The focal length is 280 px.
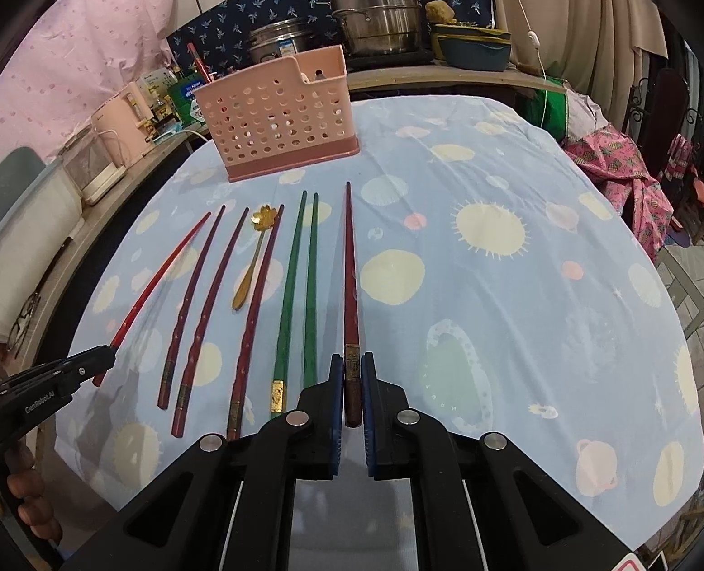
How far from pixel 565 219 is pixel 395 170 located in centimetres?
18.0

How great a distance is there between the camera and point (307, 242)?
9.22 inches

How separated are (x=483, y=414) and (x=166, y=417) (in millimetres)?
212

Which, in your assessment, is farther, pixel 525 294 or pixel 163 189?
pixel 163 189

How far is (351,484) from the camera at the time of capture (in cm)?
11.8

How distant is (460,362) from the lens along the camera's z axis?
0.15m

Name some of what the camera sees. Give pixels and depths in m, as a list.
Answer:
- dark red chopstick [349, 279]: 0.193 m
- pink basket [279, 121]: 0.284 m

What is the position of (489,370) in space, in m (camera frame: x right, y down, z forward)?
(0.079, 0.048, 0.142)

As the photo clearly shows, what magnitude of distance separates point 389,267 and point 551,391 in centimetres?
13.9

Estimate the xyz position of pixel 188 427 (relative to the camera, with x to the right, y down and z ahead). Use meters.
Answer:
(-0.112, 0.096, 0.150)

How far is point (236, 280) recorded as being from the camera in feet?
0.74

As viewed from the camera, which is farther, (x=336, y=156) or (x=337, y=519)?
(x=336, y=156)

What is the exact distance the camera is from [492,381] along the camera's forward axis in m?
0.14

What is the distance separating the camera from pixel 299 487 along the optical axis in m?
0.12

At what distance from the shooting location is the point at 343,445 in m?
0.13

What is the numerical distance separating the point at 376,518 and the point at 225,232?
281 mm

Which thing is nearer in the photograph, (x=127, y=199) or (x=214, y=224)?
(x=214, y=224)

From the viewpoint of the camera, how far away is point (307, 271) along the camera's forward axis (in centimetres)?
21.3
